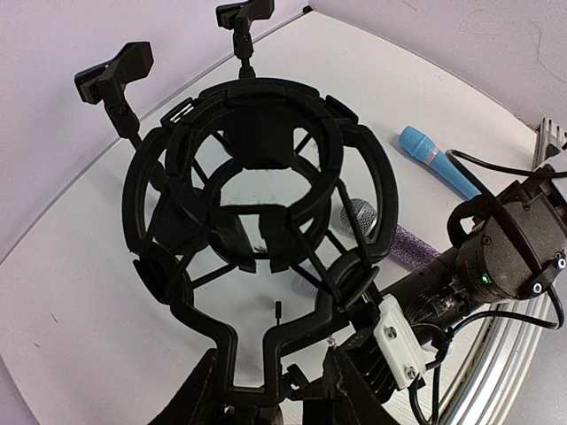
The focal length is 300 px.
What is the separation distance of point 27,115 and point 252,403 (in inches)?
21.23

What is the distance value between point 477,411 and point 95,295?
59.2 centimetres

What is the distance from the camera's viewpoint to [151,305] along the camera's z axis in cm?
38.9

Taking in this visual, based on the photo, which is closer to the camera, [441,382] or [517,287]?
[517,287]

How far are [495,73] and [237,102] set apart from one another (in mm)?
771

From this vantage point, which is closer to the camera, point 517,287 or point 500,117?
point 517,287

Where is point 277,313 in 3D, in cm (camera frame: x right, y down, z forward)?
(0.3, 14.0, 38.0)

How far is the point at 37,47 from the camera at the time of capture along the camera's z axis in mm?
313

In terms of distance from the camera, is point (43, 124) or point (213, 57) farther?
point (213, 57)

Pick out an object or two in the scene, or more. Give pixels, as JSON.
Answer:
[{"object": "mount", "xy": [258, 177]}]

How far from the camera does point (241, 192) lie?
47.0cm

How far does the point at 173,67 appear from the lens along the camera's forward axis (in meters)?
0.570

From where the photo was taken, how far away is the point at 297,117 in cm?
11.4

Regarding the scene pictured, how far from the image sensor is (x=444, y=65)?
64.6 cm

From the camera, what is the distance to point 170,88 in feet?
1.972

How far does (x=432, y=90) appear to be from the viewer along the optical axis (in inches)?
23.03

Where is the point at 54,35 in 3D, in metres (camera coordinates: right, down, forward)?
(-0.341, -0.265, 0.326)

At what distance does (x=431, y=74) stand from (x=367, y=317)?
659 millimetres
